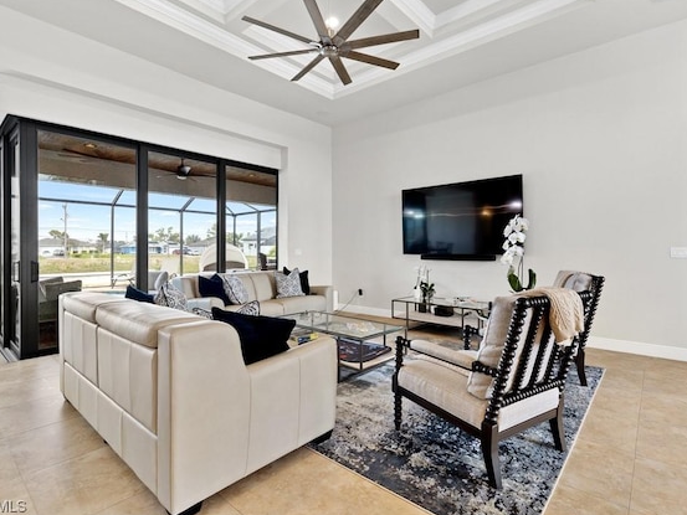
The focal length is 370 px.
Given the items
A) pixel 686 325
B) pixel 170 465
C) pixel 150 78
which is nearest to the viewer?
pixel 170 465

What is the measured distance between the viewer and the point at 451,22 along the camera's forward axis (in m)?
4.19

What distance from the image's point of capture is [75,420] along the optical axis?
2542mm

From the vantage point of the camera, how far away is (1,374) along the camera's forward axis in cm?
344

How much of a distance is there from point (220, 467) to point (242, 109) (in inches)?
208

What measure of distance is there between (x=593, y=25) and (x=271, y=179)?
4853 mm

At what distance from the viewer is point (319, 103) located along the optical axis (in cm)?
598

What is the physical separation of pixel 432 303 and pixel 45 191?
15.7ft

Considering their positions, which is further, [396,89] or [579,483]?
[396,89]

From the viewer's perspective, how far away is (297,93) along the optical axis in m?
5.62

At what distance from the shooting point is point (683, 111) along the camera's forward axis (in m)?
3.91

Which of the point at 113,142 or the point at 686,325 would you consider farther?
the point at 113,142

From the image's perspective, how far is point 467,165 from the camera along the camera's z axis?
5.42 meters

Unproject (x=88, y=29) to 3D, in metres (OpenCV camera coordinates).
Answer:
(-2.67, -2.39, 3.88)

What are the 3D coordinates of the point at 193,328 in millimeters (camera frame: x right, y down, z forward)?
(-623, 293, 1543)

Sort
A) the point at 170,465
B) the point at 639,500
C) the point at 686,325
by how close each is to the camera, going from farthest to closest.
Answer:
the point at 686,325, the point at 639,500, the point at 170,465

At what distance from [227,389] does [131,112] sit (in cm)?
441

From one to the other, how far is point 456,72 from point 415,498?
485 centimetres

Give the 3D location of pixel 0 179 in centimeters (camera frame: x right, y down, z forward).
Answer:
(-423, -96, 455)

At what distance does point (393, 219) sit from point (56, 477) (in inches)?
207

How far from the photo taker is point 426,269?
5.74 meters

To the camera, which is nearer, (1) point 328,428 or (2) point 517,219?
(1) point 328,428

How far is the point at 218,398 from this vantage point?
162 cm
